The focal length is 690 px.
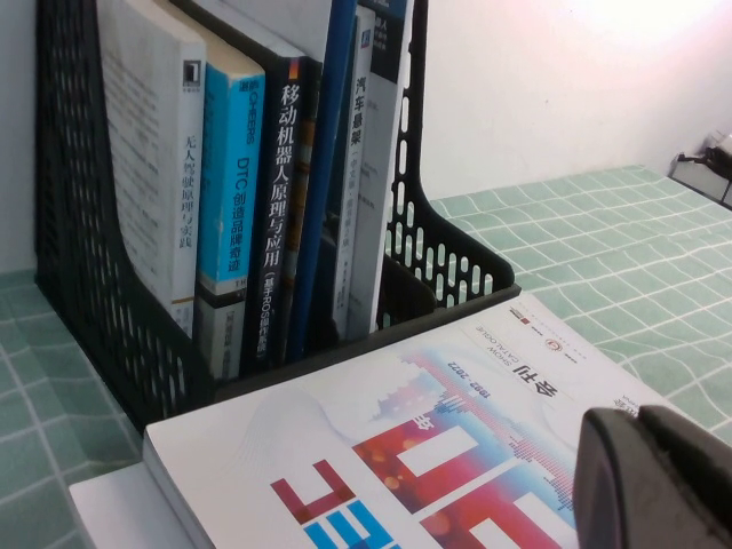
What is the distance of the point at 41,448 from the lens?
41.3 cm

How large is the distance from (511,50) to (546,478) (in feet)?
1.819

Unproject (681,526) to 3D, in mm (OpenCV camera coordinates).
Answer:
(35, 27, 78)

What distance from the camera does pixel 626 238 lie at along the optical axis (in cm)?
85.8

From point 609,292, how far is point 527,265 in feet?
0.285

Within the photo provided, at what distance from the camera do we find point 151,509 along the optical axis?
1.014 feet

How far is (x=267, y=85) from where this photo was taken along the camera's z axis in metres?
0.324

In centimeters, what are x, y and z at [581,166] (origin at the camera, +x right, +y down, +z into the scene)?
(30.7, -16.7, 100.8)

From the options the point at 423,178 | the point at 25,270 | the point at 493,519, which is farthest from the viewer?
the point at 423,178

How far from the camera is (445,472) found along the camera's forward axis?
346mm

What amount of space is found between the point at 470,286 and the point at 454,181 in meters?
0.317

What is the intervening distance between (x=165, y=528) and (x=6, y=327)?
281 millimetres

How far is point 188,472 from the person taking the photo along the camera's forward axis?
311mm

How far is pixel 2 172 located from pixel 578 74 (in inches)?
26.40

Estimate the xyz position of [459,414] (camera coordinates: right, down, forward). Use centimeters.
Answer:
(5.0, 7.4, 38.7)

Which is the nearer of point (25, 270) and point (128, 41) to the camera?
point (128, 41)

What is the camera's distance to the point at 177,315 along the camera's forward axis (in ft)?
1.263

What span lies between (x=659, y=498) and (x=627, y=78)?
97.8 centimetres

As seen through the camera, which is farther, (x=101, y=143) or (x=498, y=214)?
(x=498, y=214)

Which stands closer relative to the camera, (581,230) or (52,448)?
(52,448)

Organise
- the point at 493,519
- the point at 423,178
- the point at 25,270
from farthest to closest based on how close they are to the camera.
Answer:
the point at 423,178, the point at 25,270, the point at 493,519

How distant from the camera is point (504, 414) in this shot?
1.296 feet

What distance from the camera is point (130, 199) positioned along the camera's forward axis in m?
0.392
